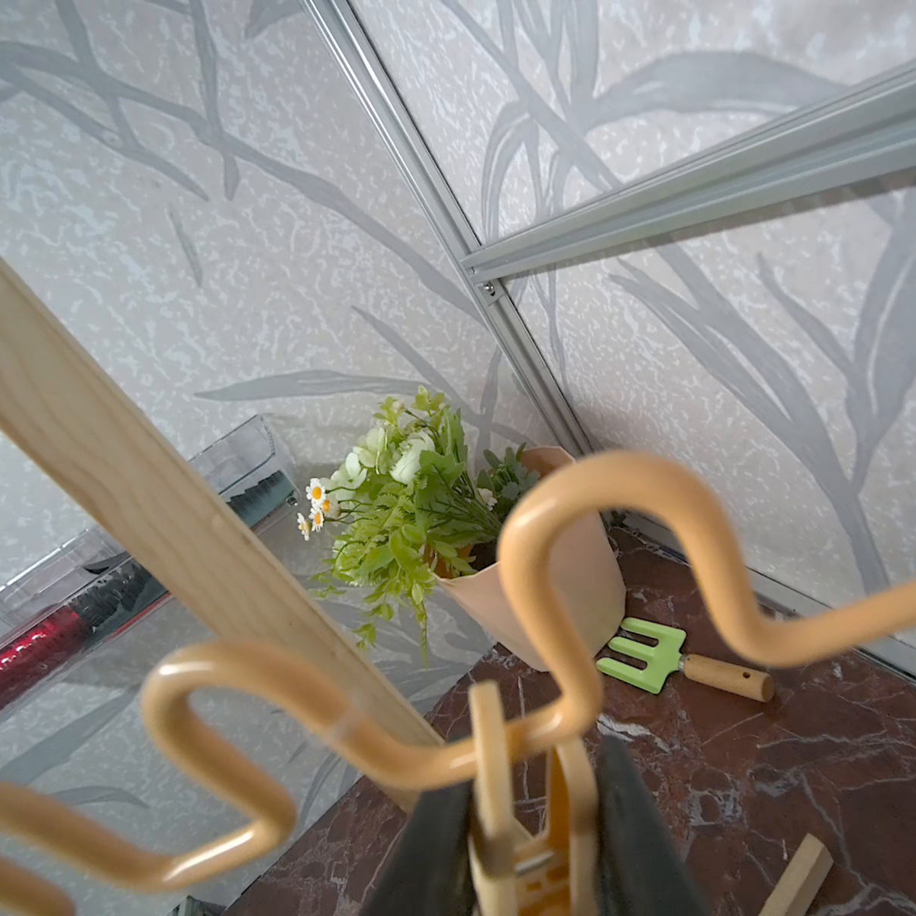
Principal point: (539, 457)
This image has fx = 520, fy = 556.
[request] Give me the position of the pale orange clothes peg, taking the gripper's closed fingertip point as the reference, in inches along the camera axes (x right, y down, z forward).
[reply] -0.2, -0.3, -0.7
